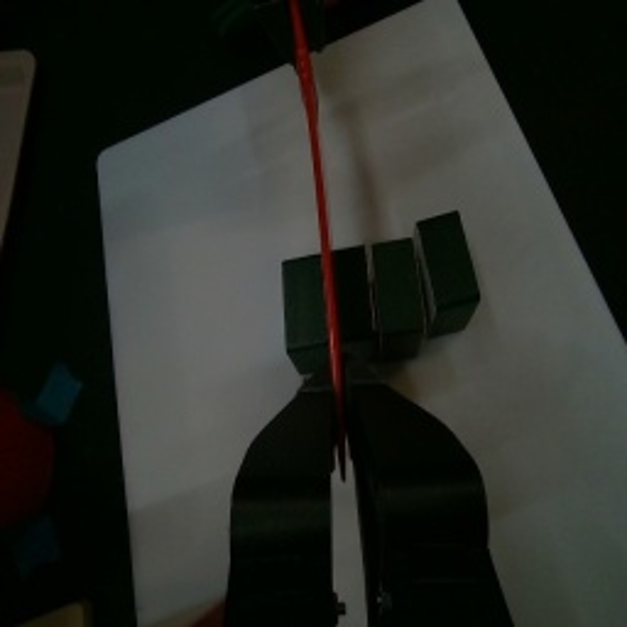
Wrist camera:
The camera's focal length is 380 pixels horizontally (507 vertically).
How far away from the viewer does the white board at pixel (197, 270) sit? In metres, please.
Depth: 0.223 metres.
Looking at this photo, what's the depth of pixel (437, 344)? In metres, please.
Somewhere near 0.194 metres.
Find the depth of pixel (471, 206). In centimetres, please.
Estimated at 21.0 centimetres.
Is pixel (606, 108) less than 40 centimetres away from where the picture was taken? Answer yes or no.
yes
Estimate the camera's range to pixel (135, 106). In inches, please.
I'd estimate 10.3 inches.
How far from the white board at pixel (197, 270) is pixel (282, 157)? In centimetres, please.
7.4 centimetres or so.
